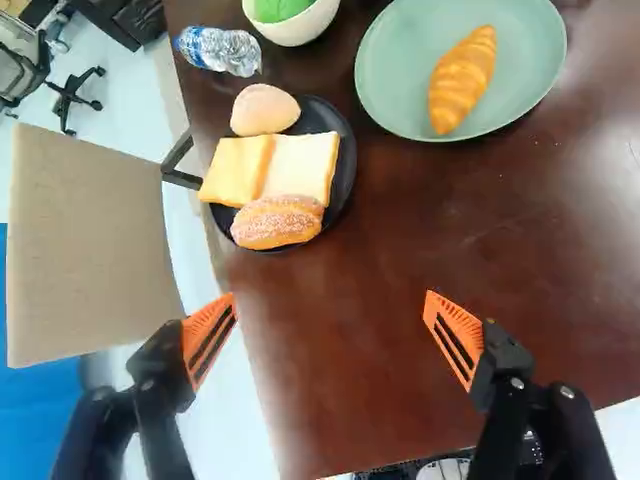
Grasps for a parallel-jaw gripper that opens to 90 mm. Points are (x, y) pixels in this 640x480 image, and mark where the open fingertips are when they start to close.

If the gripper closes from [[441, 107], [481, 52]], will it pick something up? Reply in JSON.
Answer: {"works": false, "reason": "too_narrow"}

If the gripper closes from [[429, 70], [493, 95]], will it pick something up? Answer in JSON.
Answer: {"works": true}

